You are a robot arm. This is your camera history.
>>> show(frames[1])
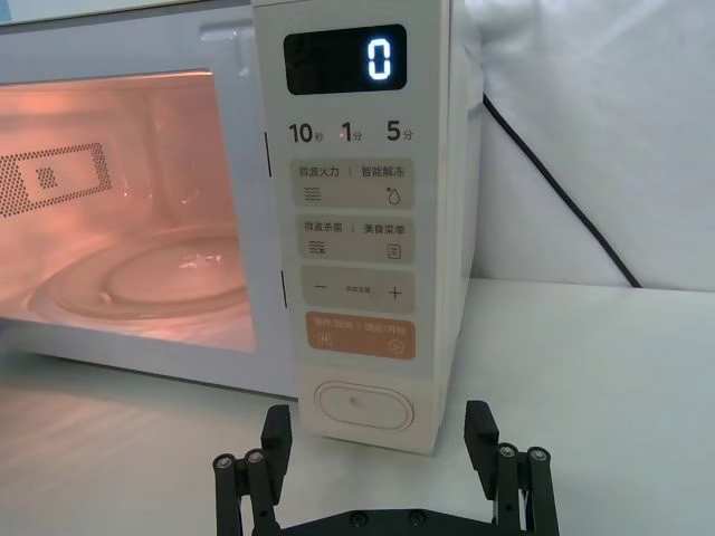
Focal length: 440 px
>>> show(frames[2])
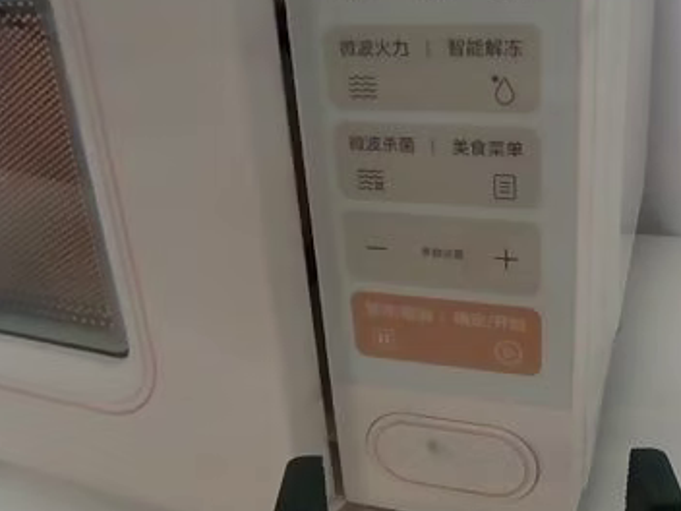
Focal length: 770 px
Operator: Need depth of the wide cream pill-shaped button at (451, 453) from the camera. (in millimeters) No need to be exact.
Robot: Looks like 248 millimeters.
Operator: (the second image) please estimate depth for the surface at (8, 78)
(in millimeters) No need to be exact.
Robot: I'd say 265 millimeters.
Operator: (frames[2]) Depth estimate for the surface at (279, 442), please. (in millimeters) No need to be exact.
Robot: Maybe 259 millimeters.
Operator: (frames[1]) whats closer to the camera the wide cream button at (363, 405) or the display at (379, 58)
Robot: That would be the display.
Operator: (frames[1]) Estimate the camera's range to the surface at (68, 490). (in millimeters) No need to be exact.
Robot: Depth: 257 millimeters.
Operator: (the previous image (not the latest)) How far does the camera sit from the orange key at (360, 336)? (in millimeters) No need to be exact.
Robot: Approximately 230 millimeters.
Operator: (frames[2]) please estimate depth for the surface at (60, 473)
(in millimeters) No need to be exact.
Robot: It's roughly 318 millimeters from the lens.
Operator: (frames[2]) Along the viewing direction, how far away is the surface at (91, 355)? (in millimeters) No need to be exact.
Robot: The camera is 289 millimeters from the surface at (91, 355).
